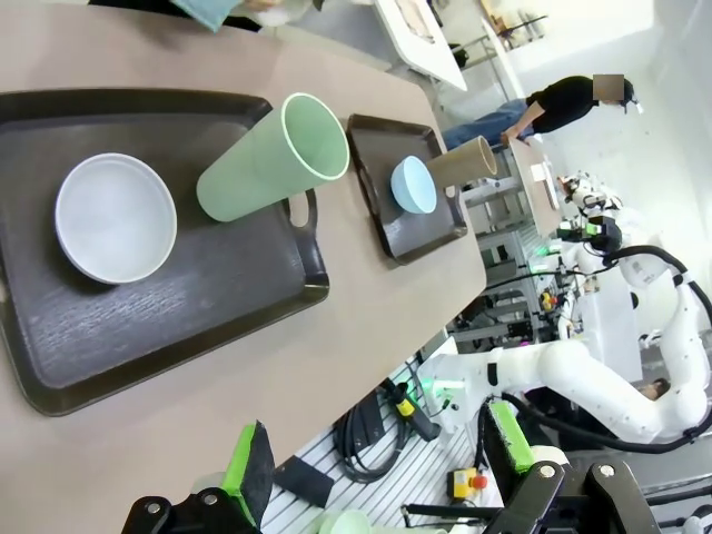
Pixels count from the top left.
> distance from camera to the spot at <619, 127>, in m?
3.147 m
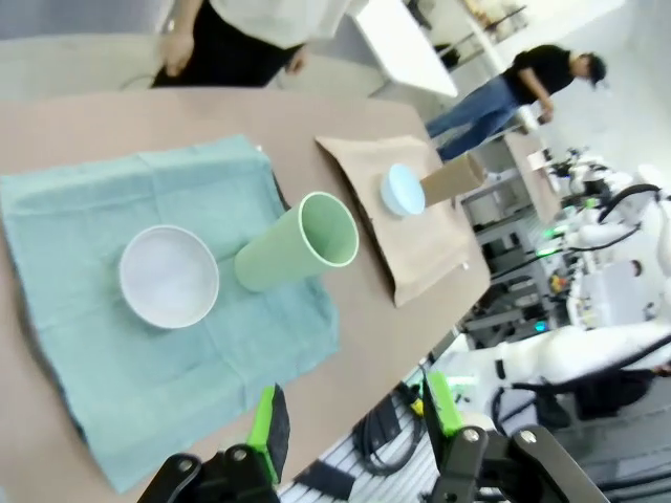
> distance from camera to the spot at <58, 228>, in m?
0.347 m
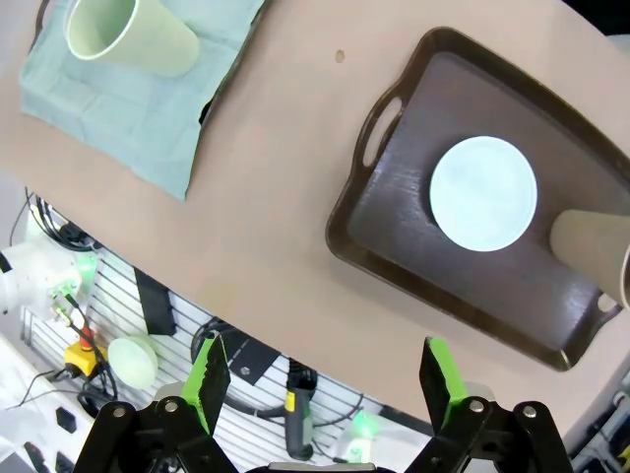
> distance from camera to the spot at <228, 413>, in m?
0.661 m
